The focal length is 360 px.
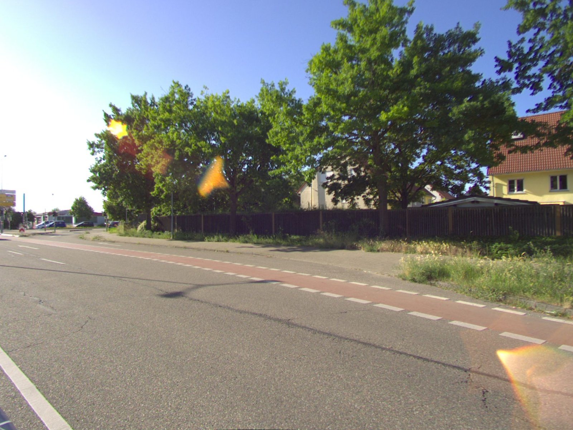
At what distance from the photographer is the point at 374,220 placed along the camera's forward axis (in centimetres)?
2112

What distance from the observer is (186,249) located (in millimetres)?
21000

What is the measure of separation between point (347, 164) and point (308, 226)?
17.6 ft

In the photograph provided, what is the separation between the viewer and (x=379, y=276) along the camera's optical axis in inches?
424

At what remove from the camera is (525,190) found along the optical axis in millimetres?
30827

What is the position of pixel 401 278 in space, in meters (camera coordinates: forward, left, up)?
(10.44, -3.23, -1.76)

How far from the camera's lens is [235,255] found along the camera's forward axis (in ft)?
56.0

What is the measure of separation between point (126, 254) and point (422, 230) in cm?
1475

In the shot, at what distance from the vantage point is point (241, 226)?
2763cm

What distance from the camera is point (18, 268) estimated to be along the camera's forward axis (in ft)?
35.9

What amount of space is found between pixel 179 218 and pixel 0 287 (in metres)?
25.2

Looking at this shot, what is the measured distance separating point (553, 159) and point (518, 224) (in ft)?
59.4

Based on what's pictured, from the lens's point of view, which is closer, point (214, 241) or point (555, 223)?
point (555, 223)

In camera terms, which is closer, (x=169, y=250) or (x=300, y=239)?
(x=169, y=250)

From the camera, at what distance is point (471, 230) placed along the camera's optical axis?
57.2ft

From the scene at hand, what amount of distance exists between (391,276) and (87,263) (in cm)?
1060

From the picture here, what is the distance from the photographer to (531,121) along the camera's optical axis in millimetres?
12792

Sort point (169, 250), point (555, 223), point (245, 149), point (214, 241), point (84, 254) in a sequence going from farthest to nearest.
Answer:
point (214, 241) → point (245, 149) → point (169, 250) → point (84, 254) → point (555, 223)

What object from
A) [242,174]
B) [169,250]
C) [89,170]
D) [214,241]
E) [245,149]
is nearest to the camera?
[169,250]

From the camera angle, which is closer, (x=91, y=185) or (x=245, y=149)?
(x=245, y=149)

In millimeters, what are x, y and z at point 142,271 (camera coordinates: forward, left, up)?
(10773, 4472, -1689)

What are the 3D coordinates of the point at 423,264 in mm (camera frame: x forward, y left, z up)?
(10145, -3746, -1328)

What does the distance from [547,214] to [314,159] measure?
9851mm
